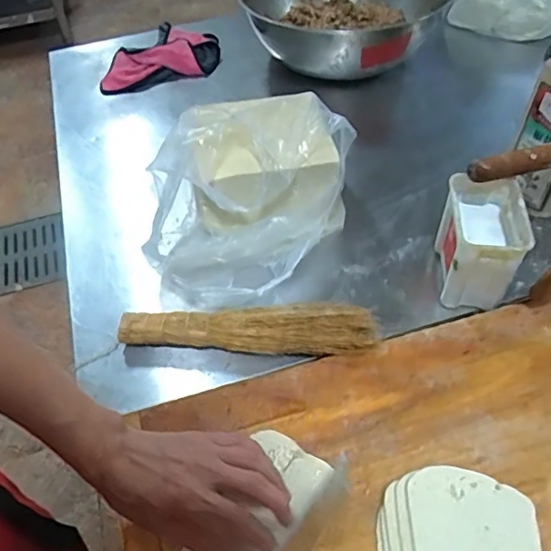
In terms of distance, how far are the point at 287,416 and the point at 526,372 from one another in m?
0.228

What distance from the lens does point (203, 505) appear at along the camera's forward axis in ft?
1.264

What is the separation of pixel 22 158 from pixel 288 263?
1927 mm

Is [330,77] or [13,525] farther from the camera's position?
[330,77]

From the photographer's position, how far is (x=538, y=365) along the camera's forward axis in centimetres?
53.3

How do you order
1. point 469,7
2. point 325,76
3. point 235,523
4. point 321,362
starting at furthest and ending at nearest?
point 469,7
point 325,76
point 321,362
point 235,523

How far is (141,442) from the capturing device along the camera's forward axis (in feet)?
1.359

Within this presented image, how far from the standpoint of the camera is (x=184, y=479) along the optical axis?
0.390 meters

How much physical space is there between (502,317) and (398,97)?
426 mm

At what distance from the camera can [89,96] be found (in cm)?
91.9

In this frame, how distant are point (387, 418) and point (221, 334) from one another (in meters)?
0.175

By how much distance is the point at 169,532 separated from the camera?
1.288ft

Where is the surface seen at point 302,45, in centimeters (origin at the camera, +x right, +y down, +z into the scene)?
(4.2, -36.0, 82.0)

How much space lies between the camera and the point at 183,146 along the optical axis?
1.957 ft

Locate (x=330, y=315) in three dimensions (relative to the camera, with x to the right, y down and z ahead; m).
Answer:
(0.053, 0.039, 0.537)

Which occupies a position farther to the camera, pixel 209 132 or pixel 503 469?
pixel 209 132

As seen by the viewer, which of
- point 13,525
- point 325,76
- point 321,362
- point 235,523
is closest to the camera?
point 235,523

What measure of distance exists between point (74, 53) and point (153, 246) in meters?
0.645

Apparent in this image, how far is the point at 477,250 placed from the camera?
0.519 meters

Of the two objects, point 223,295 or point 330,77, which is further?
point 330,77

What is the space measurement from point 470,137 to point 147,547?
0.657m

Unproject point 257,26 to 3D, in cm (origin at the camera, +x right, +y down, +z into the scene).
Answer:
(-3.1, -41.7, 86.8)

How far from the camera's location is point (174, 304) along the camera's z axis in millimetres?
622
